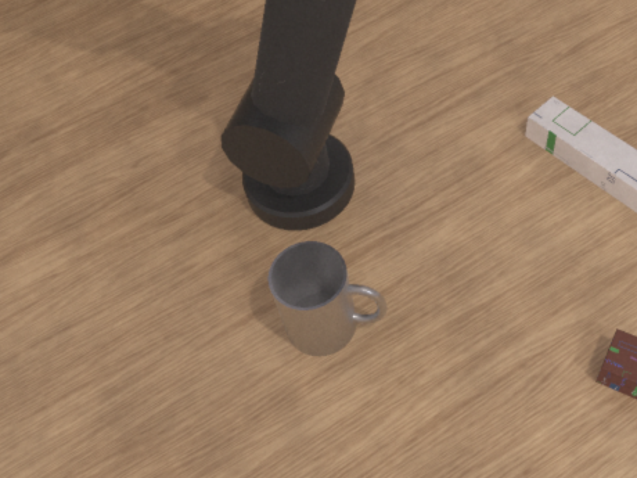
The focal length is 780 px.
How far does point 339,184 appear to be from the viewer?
2.919 ft

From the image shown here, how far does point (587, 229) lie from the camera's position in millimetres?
856

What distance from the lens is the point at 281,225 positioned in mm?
897

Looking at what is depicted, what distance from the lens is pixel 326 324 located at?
76.0 centimetres

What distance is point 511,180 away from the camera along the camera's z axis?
0.904 m

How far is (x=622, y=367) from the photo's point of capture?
73.0cm

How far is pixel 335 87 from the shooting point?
82.7cm

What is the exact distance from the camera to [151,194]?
0.963 metres
